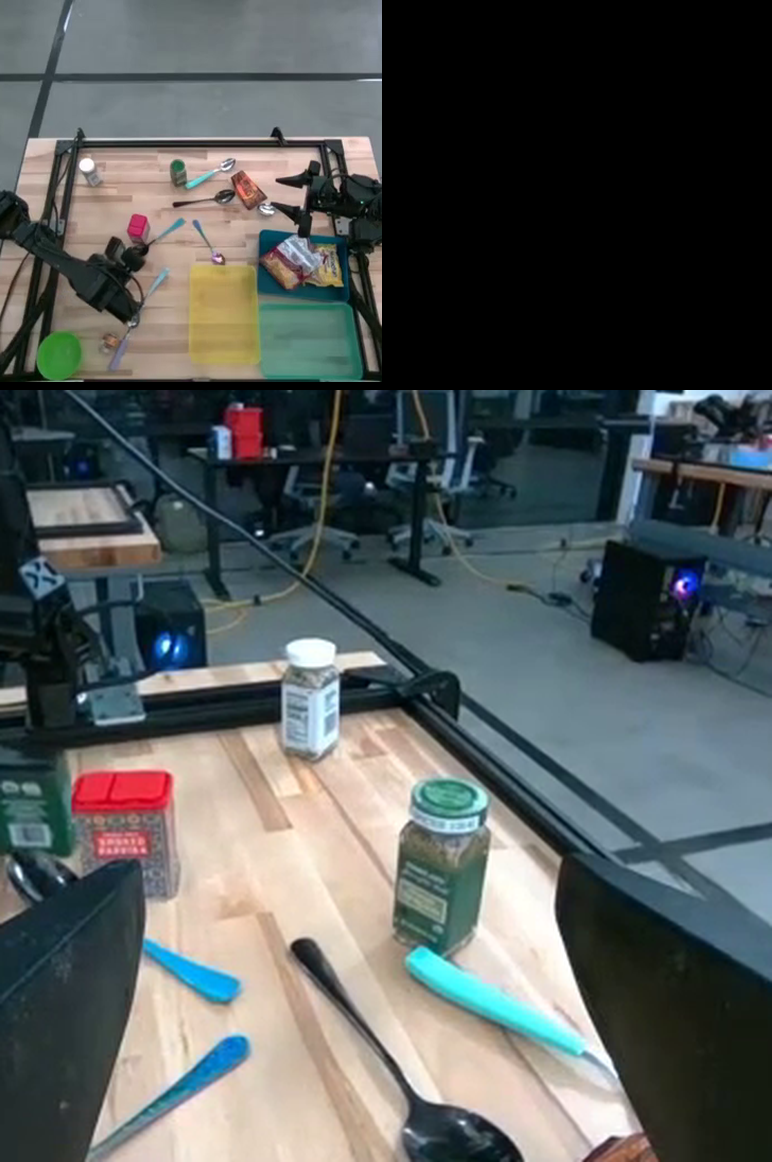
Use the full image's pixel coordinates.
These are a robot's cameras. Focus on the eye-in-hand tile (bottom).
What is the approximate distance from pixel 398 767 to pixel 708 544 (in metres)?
3.228

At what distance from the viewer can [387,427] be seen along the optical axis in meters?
4.433

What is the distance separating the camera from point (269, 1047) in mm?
393

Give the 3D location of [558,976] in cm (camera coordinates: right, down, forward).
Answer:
(10.5, 12.3, 46.3)

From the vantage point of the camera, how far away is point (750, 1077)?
80 millimetres

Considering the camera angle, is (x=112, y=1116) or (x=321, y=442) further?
(x=321, y=442)

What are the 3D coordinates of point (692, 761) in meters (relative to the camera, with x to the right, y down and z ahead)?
(1.078, -0.052, 2.720)

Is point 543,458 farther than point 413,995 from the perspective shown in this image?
Yes

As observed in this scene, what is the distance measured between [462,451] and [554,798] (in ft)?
11.710

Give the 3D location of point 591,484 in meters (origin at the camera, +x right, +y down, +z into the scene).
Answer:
(1.577, -2.255, 5.826)

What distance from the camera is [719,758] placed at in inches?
108.27

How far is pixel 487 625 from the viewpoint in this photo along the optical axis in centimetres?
405.3

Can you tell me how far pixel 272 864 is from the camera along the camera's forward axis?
544 mm

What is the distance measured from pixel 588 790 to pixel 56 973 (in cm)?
249.6

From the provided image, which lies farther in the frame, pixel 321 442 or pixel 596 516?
pixel 596 516

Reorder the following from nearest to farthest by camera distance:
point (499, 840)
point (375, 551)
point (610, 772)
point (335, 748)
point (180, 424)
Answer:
1. point (499, 840)
2. point (335, 748)
3. point (610, 772)
4. point (180, 424)
5. point (375, 551)

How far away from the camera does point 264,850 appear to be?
558 millimetres

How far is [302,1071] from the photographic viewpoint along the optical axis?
1.254 ft

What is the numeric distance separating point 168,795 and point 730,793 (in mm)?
2418

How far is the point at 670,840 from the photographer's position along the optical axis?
88.16 inches

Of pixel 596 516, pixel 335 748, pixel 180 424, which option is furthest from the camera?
pixel 596 516

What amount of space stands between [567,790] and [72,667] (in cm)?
201.8

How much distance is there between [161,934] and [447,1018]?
189 mm
